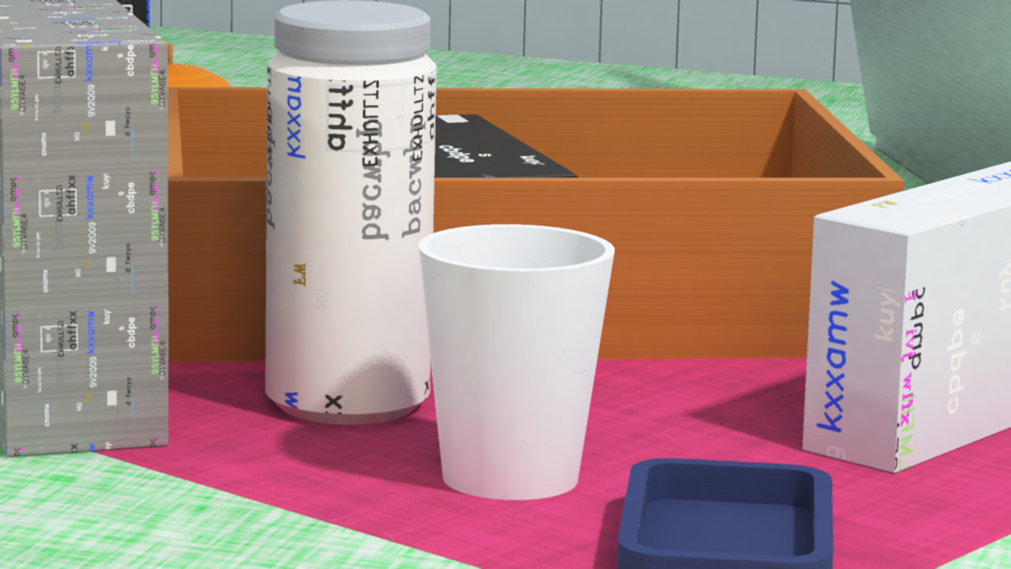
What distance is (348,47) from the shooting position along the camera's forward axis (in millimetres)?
1172

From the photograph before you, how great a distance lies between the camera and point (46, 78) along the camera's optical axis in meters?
1.130

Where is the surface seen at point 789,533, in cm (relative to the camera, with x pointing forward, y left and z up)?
(109.0, -9.7, -8.5)

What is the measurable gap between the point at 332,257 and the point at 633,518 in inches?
7.48

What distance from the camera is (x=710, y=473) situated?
1.119 metres

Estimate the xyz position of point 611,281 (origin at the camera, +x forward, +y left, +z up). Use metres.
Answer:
(1.302, -0.043, 0.001)

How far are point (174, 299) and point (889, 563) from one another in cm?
34.9

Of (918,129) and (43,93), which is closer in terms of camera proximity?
(43,93)

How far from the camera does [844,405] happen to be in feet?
3.858

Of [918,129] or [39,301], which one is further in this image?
[918,129]

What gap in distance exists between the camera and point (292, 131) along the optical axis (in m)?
1.185

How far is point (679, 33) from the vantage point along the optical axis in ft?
6.416

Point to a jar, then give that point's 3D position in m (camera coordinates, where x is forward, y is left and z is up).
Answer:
(348, 210), at (1.184, 0.058, 0.027)

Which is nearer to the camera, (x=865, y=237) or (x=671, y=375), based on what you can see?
(x=865, y=237)

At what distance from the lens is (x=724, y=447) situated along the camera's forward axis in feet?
3.919

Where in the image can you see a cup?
(513,353)

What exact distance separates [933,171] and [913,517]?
21.33 inches

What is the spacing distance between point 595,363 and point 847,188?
21.4cm

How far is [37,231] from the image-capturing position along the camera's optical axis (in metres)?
1.143
